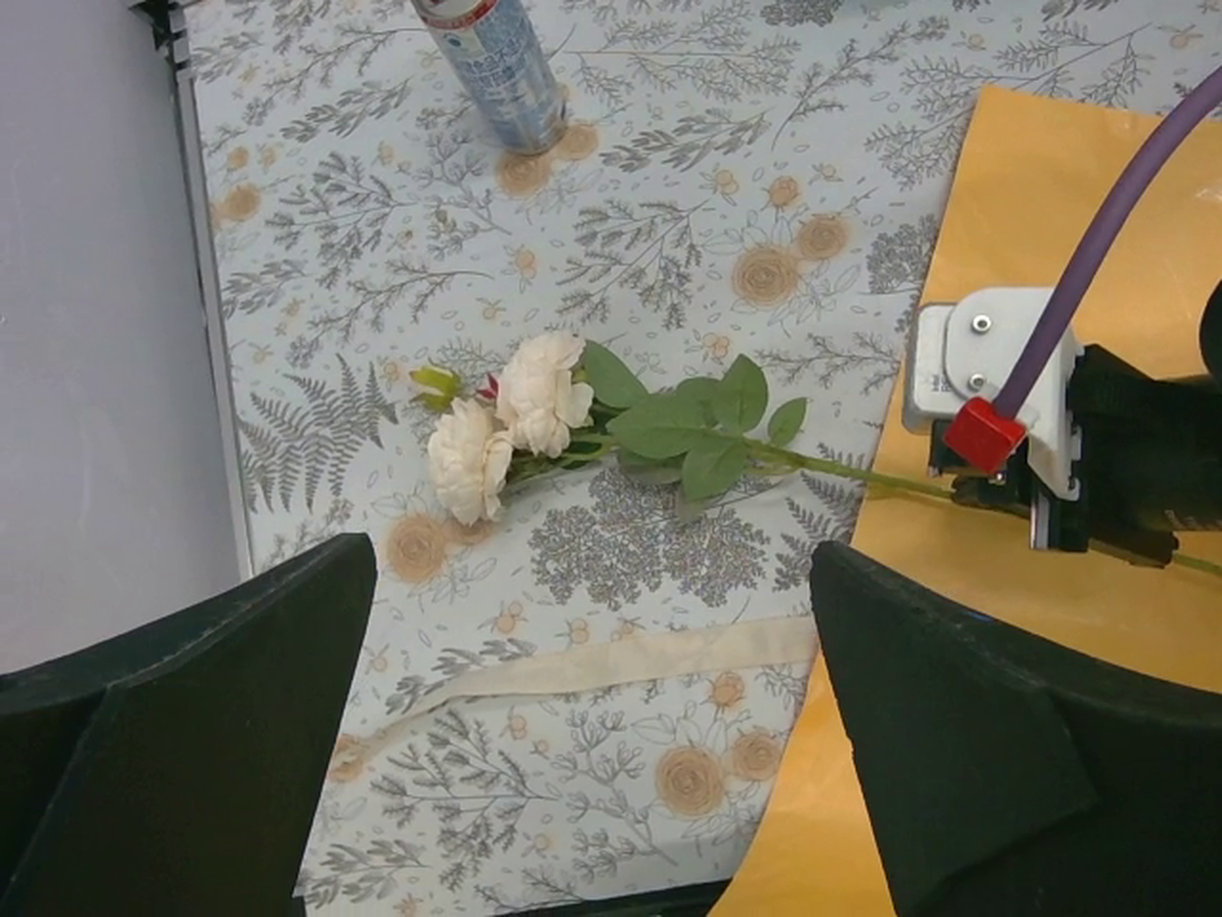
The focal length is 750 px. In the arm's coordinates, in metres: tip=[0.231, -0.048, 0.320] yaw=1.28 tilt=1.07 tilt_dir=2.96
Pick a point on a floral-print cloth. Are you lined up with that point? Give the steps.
Floral-print cloth: at (739, 195)
Where the gripper would land, going straight down: (697, 589)
Gap right in the picture ≈ 0.032 m
Gap up in the picture ≈ 0.245 m
Picture right, in the arm's axes = (cos(yaw), sin(yaw)) = (cos(1.28), sin(1.28)) = (0.287, 0.958)
Picture up, in the arm's axes = (-sin(yaw), cos(yaw)) = (-0.958, 0.287)
Move = gap right × picture right + gap up × picture up = 0.032 × (0.287, 0.958) + 0.245 × (-0.958, 0.287) = (-0.226, 0.101) m
Goal = tip + move = (0.231, -0.048) + (-0.226, 0.101) = (0.005, 0.053) m
Distance to move = √((-0.226)² + 0.101²) = 0.248 m
Lined up (within 0.02 m)? 0.248 ≥ 0.02, so no
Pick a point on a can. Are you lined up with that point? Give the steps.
Can: at (485, 39)
Where the gripper would land, going straight down: (697, 589)
Gap right in the picture ≈ -0.098 m
Gap up in the picture ≈ 0.287 m
Picture right, in the arm's axes = (cos(yaw), sin(yaw)) = (cos(1.28), sin(1.28)) = (0.287, 0.958)
Picture up, in the arm's axes = (-sin(yaw), cos(yaw)) = (-0.958, 0.287)
Move = gap right × picture right + gap up × picture up = -0.098 × (0.287, 0.958) + 0.287 × (-0.958, 0.287) = (-0.303, -0.012) m
Goal = tip + move = (0.231, -0.048) + (-0.303, -0.012) = (-0.072, -0.060) m
Distance to move = √((-0.303)² + (-0.012)²) = 0.303 m
Lined up (within 0.02 m)? 0.303 ≥ 0.02, so no
